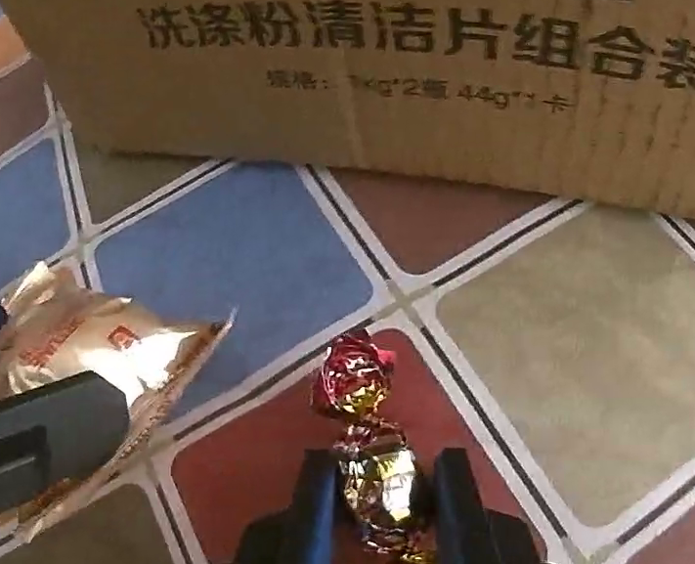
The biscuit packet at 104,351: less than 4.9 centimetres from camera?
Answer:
no
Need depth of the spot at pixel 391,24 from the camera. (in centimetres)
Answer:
~11.6 centimetres
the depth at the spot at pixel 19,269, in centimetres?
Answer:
~17.7 centimetres
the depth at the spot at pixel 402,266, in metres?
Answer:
~0.150 metres
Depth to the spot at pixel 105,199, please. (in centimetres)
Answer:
~18.5 centimetres
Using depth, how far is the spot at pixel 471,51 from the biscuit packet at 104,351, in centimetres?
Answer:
~9.7 centimetres
